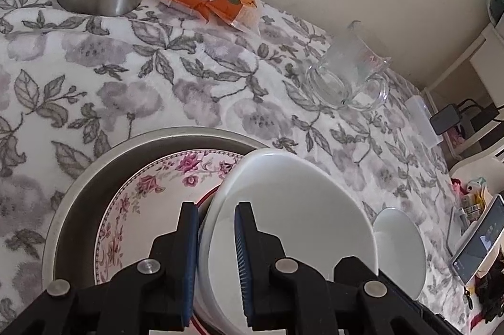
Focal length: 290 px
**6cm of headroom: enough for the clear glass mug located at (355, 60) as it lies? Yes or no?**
No.

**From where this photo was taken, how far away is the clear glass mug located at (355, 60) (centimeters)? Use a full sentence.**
Along the camera's viewing axis, the clear glass mug located at (355, 60) is 34.2cm out.

